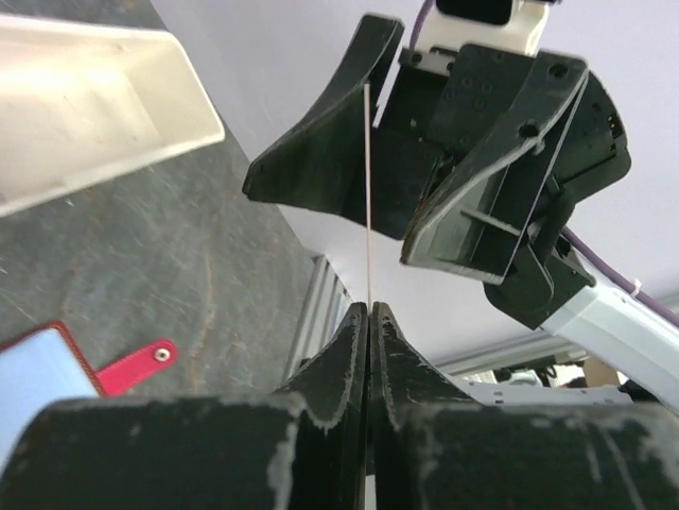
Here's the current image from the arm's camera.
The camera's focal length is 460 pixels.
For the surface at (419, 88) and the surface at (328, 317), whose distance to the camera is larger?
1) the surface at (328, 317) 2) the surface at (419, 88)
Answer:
1
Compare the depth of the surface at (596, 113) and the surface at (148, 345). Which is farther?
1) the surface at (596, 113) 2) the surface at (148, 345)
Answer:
2
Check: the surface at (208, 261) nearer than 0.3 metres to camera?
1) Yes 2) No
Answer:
2
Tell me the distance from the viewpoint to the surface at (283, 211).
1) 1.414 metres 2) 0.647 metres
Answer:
2
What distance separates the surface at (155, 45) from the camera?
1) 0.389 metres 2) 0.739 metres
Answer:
1
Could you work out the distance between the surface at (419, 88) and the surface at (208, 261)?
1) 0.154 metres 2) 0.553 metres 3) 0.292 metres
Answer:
3
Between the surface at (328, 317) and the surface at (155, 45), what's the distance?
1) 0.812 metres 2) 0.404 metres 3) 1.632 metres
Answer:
2
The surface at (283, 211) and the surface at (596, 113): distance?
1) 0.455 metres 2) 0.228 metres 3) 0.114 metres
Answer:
1
